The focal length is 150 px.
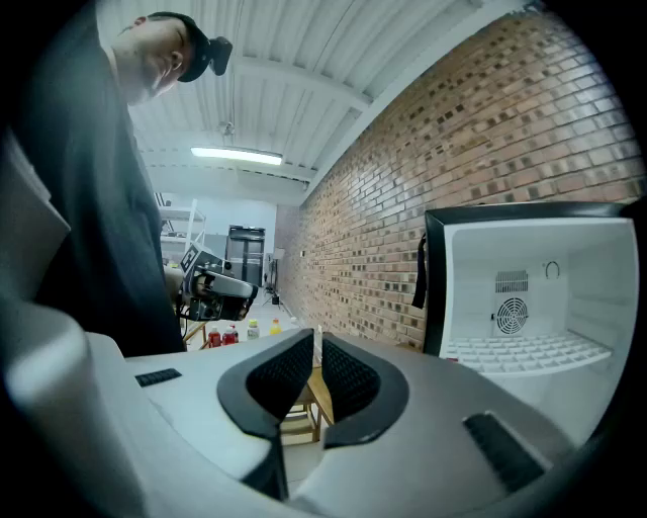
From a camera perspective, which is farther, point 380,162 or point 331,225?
point 331,225

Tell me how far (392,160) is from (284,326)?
2.98 meters

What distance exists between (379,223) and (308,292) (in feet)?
5.28

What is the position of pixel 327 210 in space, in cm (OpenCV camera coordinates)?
(5.6, -56.5, 192.7)

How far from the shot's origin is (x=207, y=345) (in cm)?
68.6

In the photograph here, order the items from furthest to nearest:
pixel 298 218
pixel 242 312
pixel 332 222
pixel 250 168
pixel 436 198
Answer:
pixel 298 218 > pixel 250 168 > pixel 332 222 > pixel 436 198 > pixel 242 312

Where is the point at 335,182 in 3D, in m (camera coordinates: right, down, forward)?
(0.151, -0.879, 1.755)

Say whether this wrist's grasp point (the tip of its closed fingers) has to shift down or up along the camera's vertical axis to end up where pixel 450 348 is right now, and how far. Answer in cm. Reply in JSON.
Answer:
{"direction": "down", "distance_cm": 6.5}

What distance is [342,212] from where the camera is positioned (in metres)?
1.58

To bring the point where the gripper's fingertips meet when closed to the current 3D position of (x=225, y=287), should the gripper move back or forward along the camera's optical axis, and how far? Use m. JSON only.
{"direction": "forward", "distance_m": 0.126}

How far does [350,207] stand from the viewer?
1441 mm

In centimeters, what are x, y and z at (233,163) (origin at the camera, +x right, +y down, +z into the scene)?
(-158.1, -160.9, 222.6)

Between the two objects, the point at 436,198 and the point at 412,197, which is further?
the point at 412,197

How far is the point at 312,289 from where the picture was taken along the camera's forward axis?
7.125 ft

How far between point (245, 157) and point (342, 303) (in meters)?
2.09

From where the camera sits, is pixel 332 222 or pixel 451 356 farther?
pixel 332 222

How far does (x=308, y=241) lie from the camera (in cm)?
247.4

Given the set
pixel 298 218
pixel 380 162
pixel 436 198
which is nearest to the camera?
pixel 436 198

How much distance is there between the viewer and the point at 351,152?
1447mm

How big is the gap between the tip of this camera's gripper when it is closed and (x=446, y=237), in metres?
0.18

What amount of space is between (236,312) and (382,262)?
96.0cm

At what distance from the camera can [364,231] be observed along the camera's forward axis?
4.016ft

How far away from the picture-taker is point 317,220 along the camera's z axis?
7.171ft

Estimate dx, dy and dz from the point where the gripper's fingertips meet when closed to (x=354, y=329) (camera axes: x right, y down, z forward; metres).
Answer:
(0.282, 0.599, 1.129)

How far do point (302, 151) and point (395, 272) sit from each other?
224.7 cm

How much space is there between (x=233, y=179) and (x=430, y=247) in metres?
3.29

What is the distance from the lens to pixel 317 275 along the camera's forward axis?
6.718 feet
